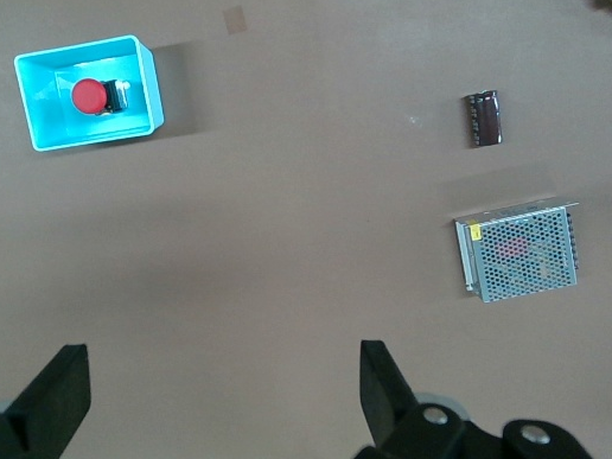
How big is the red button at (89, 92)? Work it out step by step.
Physical span ≈ 3.7 cm
Opposite edges: (89, 78), (89, 113)
Span in pixels = 113 − 78 = 35 px
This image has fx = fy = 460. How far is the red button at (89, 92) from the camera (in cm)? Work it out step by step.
Distance = focal length × physical span / span in pixels = 460 × 3.7 / 35 = 48.6 cm
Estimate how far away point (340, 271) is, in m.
0.592
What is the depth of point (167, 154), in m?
0.585
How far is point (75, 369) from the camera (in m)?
0.138
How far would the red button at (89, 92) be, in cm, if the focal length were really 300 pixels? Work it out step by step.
Distance = focal length × physical span / span in pixels = 300 × 3.7 / 35 = 31.7 cm
